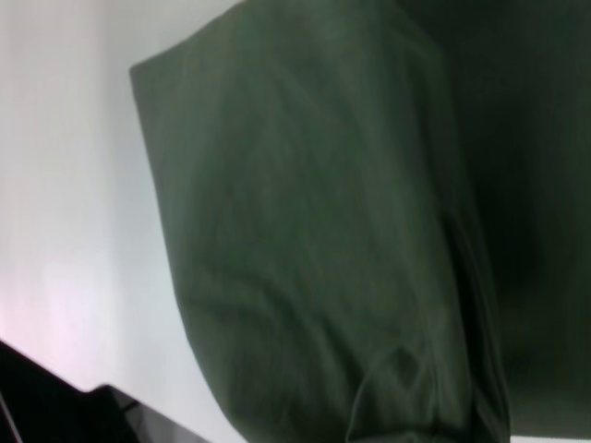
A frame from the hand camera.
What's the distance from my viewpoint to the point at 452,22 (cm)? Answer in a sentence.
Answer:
The camera sees the point at 452,22 at a depth of 23.5 centimeters.
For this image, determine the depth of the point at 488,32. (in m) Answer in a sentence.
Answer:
Measured from the camera, the point at 488,32 is 0.227 meters away.
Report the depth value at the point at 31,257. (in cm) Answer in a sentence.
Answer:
From where the picture was taken, the point at 31,257 is about 56.2 centimeters away.
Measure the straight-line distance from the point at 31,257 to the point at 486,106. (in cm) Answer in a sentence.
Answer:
The distance separating the point at 31,257 and the point at 486,106 is roughly 48.3 centimeters.
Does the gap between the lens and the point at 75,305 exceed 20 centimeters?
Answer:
yep
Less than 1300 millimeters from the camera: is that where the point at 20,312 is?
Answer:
yep
